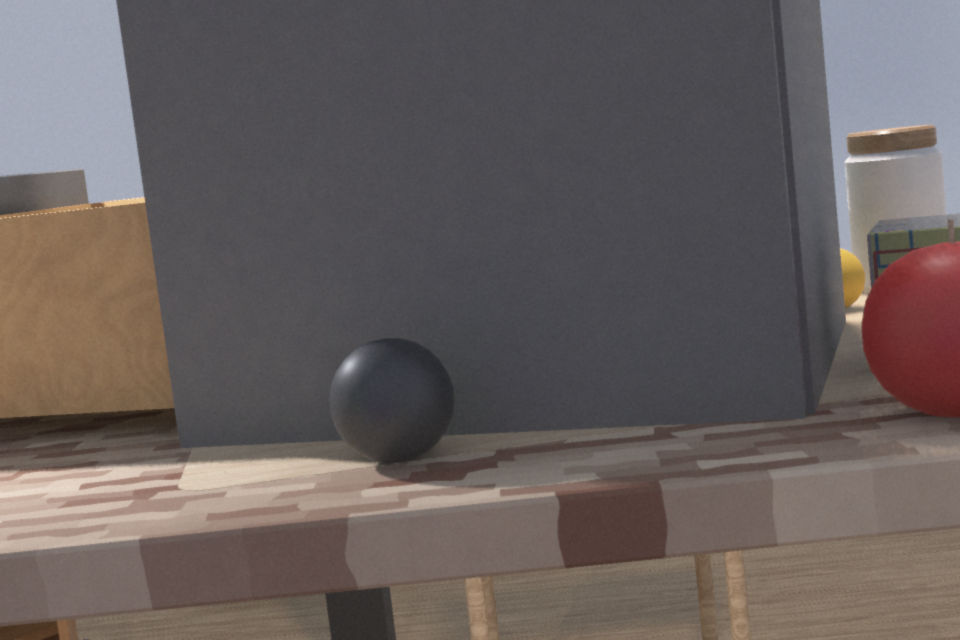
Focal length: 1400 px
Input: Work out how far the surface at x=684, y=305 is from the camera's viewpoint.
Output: 0.641m.
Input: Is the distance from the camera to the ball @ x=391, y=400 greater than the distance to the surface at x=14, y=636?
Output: No.
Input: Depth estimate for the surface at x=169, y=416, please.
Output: 0.836m.
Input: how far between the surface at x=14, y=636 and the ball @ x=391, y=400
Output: 2.059m.
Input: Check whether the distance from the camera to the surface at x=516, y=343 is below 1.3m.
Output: Yes.
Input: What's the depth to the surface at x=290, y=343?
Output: 0.704m.
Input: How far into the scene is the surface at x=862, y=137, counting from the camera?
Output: 0.992m.
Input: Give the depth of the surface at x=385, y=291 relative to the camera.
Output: 0.684m.
